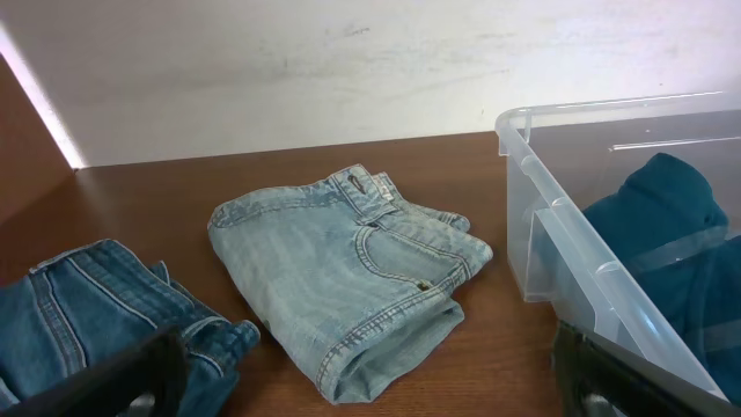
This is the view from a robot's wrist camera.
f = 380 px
the denim seen at (349, 260) lateral position vs fingertips (mm; positive means right): -20
remaining fingertip advance to the denim seen at (349, 260) (mm): 210
